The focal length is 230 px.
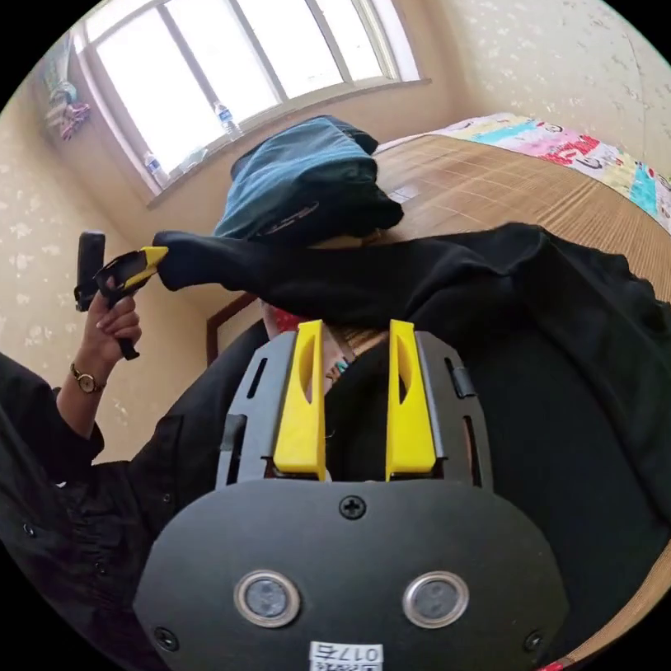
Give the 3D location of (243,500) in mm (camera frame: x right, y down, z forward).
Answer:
(-23, 40, 46)

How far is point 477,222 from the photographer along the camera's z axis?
0.34 metres

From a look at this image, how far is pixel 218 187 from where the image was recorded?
1.22m

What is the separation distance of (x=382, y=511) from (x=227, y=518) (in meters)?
0.04

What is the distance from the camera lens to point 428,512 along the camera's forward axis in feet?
0.14

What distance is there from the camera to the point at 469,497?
0.04m

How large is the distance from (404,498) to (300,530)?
0.03m

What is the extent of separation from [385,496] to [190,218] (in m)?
1.77

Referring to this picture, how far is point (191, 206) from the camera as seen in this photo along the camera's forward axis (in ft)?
4.02

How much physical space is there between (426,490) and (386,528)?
0.01 meters

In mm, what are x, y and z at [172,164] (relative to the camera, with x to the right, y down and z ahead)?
(-1070, -1072, 1028)

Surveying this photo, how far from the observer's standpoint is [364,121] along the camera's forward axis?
1.20 metres

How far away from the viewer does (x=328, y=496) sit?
0.155 feet

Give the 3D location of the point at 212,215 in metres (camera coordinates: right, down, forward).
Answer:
(-0.838, -0.789, 1.313)

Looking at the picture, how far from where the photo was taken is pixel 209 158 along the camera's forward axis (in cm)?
108.4

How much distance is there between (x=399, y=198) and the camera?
1.566ft
